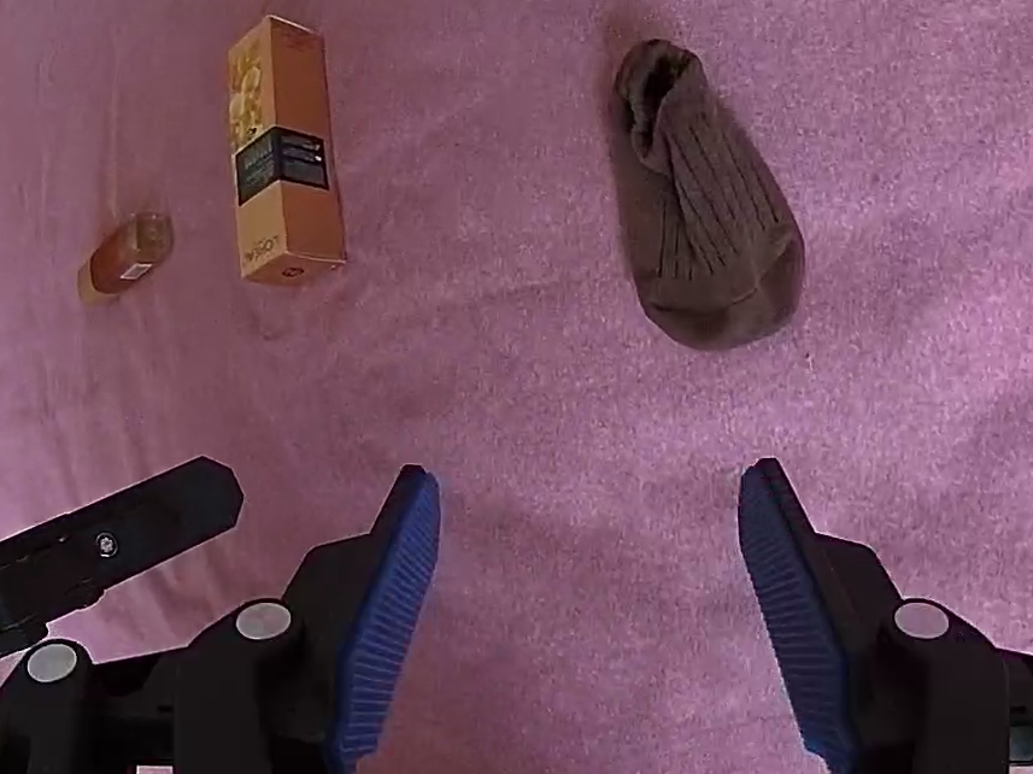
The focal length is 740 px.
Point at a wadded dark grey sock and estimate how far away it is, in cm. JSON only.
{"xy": [704, 216], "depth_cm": 22.4}
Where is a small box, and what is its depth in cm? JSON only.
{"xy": [275, 69], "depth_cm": 30.7}
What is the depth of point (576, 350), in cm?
25.8
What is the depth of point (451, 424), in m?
0.28
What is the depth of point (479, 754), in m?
0.26
